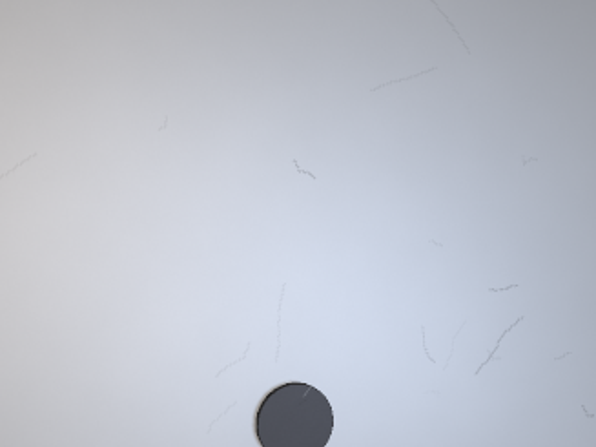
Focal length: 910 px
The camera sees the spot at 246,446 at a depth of 25.0 cm.
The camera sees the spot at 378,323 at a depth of 26.2 cm.
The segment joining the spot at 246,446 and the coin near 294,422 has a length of 1.5 cm.
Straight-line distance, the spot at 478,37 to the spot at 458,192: 4.5 cm.
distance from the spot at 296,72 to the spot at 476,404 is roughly 11.0 cm
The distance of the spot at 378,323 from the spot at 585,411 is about 7.5 cm.
